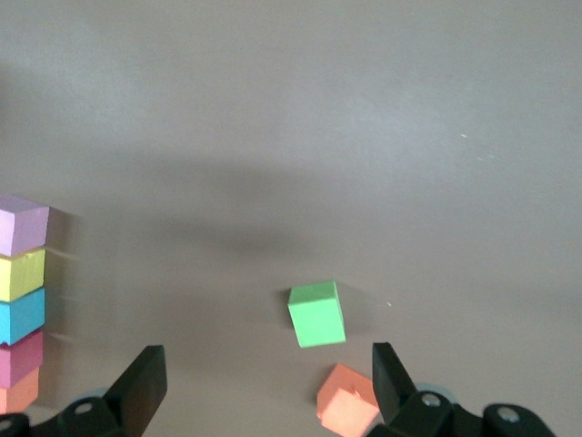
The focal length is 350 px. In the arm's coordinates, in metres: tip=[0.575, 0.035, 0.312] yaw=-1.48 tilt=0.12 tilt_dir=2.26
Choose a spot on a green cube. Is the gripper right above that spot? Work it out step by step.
Green cube: pixel (314, 302)
Where the gripper would land: (307, 220)
Gap right in the image ≈ 0.012 m
Gap up in the image ≈ -0.092 m
Image right, in the arm's axes = (cos(yaw), sin(yaw)) = (cos(-1.48), sin(-1.48)) = (0.091, -0.996)
Image up, in the arm's axes = (-sin(yaw), cos(yaw)) = (0.996, 0.091)
Move = gap right * image right + gap up * image up = 0.012 * (0.091, -0.996) + (-0.092) * (0.996, 0.091) = (-0.091, -0.020) m
Goal = tip + move = (0.575, 0.035) + (-0.091, -0.020) = (0.484, 0.015) m
Length of the move = sqrt((-0.091)^2 + (-0.020)^2) = 0.093 m
Lined up (within 0.02 m)? 0.093 >= 0.02, so no
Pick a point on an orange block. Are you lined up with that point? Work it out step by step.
Orange block: pixel (348, 409)
Where the gripper would land: (307, 220)
Gap right in the image ≈ 0.057 m
Gap up in the image ≈ -0.241 m
Image right, in the arm's axes = (cos(yaw), sin(yaw)) = (cos(-1.48), sin(-1.48)) = (0.091, -0.996)
Image up, in the arm's axes = (-sin(yaw), cos(yaw)) = (0.996, 0.091)
Move = gap right * image right + gap up * image up = 0.057 * (0.091, -0.996) + (-0.241) * (0.996, 0.091) = (-0.235, -0.079) m
Goal = tip + move = (0.575, 0.035) + (-0.235, -0.079) = (0.340, -0.044) m
Length of the move = sqrt((-0.235)^2 + (-0.079)^2) = 0.248 m
Lined up (within 0.02 m)? 0.248 >= 0.02, so no
